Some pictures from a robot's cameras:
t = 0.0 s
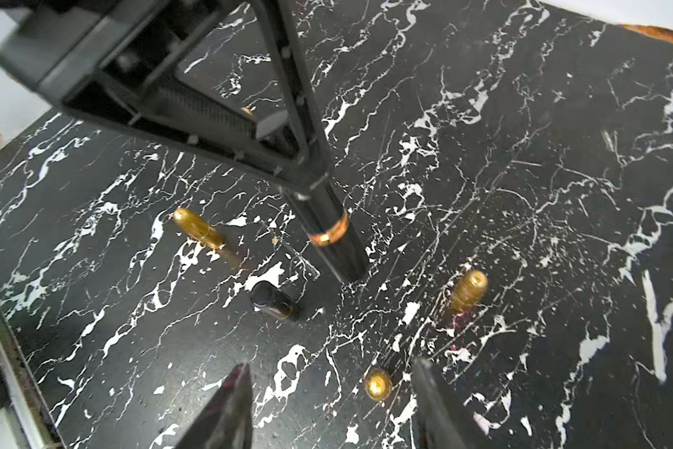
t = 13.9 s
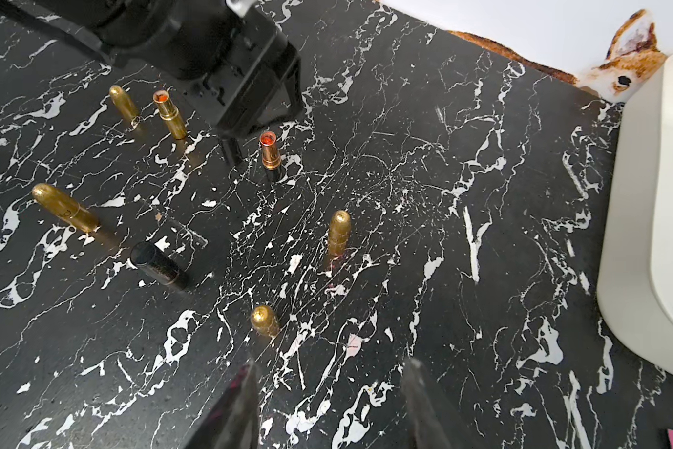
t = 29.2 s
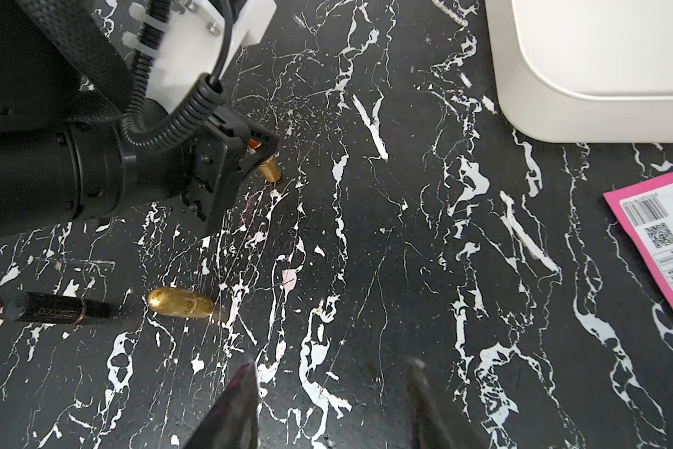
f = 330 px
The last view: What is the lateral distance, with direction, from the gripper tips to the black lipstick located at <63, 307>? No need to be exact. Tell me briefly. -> 21cm to the left to line up with the black lipstick located at <63, 307>.
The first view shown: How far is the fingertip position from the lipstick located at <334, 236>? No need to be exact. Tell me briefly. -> About 5cm.
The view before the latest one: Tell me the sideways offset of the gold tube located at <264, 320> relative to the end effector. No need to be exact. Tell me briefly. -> Best guess: 5cm to the left.
